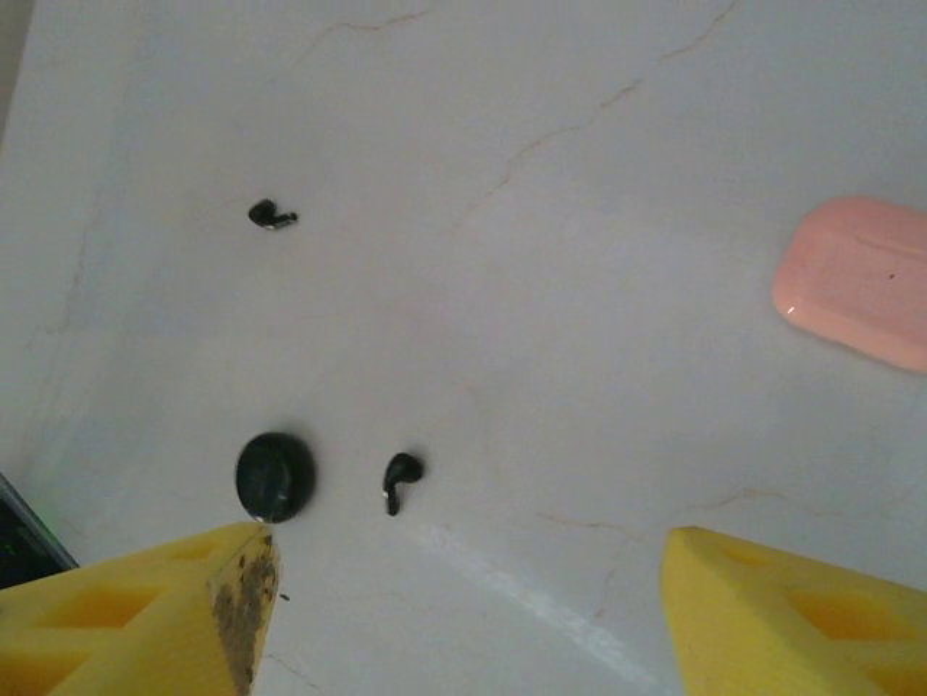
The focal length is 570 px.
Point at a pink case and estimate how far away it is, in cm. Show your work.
Location: (850, 279)
Endpoints: (845, 344), (884, 201)
Apparent size = √((884 − 845)² + (344 − 201)²) = 148 px
Physical size ≈ 4.5 cm
Distance = focal length × physical size ÷ apparent size = 570 × 4.5 ÷ 148 = 17.3 cm
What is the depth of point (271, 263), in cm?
33.6
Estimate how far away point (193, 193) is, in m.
0.380
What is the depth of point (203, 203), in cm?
37.4
